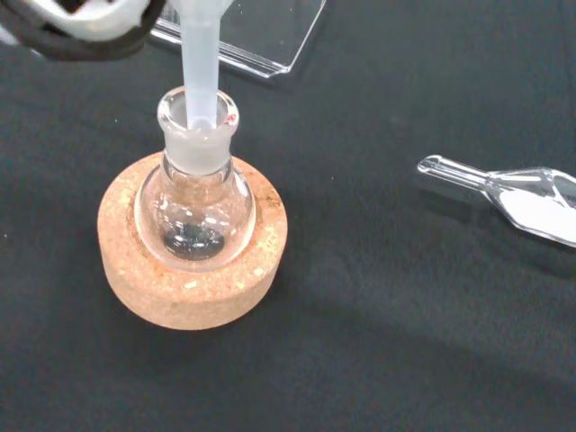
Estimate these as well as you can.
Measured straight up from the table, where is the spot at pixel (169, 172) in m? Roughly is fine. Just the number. 0.07
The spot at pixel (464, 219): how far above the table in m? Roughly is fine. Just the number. 0.00
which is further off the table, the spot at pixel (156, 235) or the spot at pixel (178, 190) spot at pixel (178, 190)
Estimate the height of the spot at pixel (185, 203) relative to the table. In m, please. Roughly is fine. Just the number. 0.05
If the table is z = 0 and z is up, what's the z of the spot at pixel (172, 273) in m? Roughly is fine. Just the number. 0.03
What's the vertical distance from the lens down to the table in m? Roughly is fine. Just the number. 0.23
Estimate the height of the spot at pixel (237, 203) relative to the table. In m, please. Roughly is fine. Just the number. 0.05
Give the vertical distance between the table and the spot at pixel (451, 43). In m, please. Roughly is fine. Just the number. 0.00
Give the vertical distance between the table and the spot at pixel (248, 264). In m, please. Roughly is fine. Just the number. 0.03
